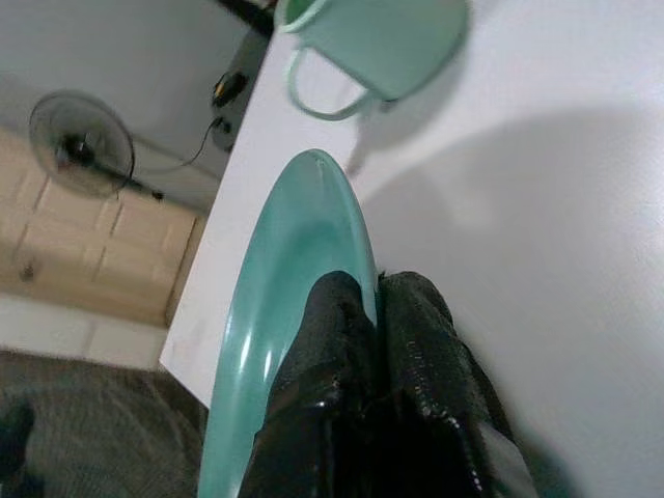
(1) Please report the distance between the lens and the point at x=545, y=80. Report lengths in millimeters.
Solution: Around 184 millimeters.
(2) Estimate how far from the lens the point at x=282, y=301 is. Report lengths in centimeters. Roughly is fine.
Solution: Its depth is about 22 centimeters.
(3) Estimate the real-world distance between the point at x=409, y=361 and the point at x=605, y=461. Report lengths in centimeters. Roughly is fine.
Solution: Somewhere around 10 centimeters.
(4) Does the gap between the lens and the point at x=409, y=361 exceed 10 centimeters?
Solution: no
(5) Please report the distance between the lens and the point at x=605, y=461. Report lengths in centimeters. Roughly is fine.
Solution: Its depth is about 12 centimeters.
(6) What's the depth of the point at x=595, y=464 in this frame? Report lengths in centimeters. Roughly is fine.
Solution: 12 centimeters from the camera.
